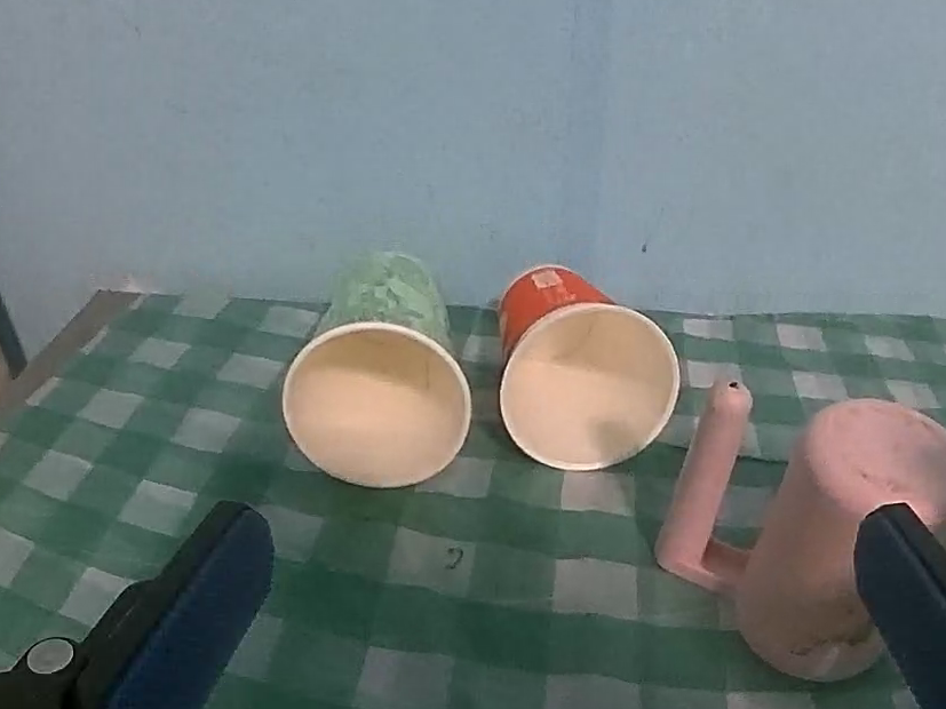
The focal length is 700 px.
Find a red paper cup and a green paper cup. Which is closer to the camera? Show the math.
Red paper cup: at (586, 368), depth ≈ 37.2 cm
Green paper cup: at (376, 395), depth ≈ 33.8 cm
Compare the depths: 33.8 < 37.2
Closer: green paper cup
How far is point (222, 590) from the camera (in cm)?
8.4
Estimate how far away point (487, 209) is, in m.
0.457
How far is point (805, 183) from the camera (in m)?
0.453
